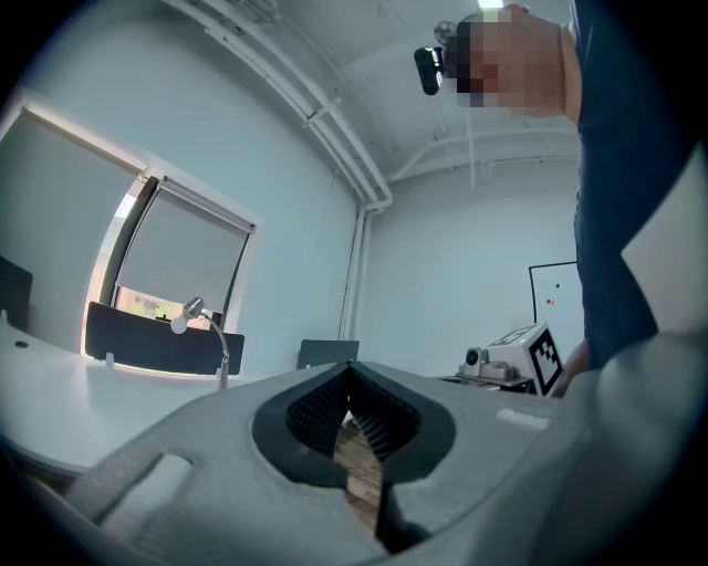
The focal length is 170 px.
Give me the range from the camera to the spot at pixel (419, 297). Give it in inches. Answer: Roughly 67.1 inches.
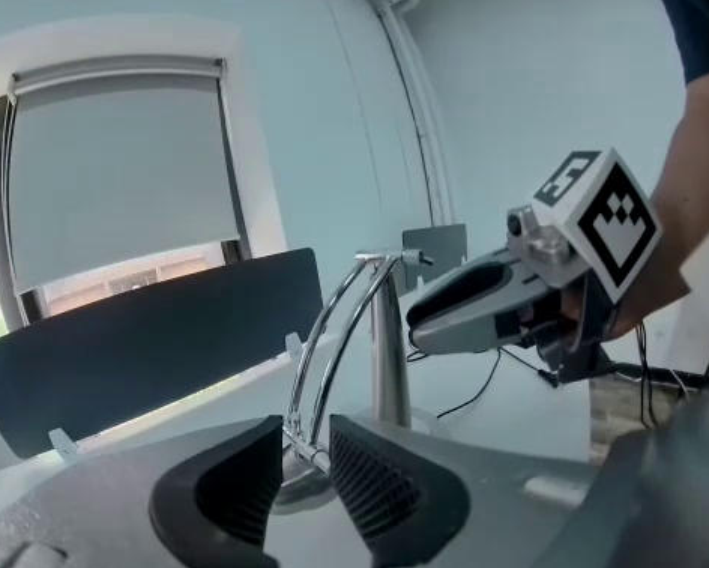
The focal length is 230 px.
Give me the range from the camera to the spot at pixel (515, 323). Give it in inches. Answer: Roughly 5.6 inches.
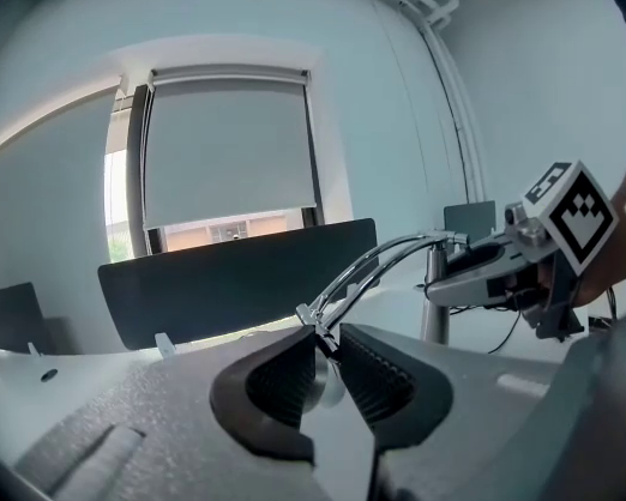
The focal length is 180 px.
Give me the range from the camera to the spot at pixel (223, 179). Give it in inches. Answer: Roughly 25.3 inches.
